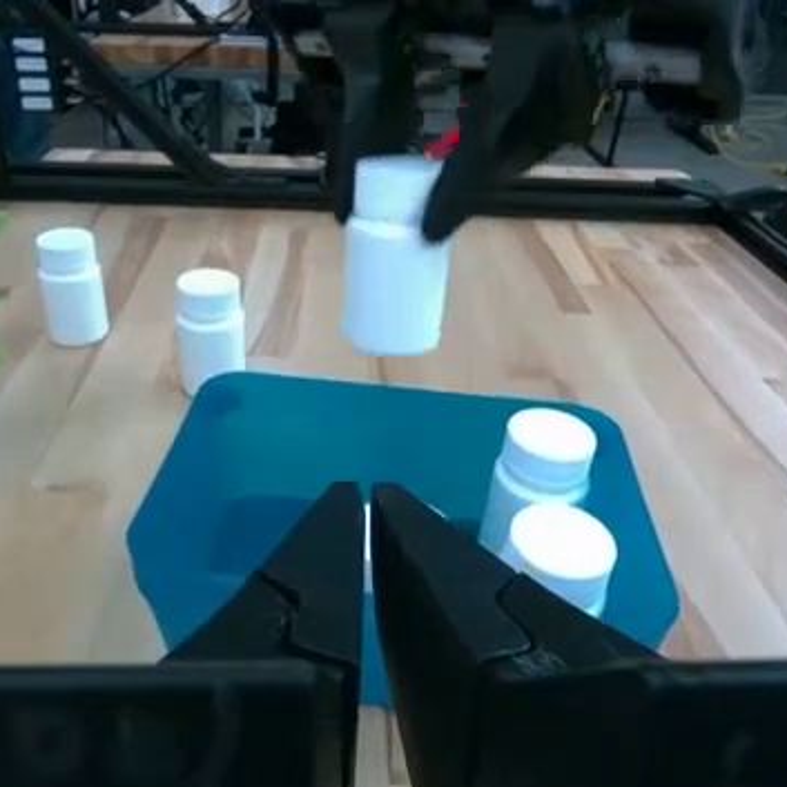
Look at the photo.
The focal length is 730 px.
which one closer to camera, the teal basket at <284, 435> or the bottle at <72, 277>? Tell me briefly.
Should be the teal basket.
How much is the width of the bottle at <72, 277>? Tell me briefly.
roughly 3.8 centimeters
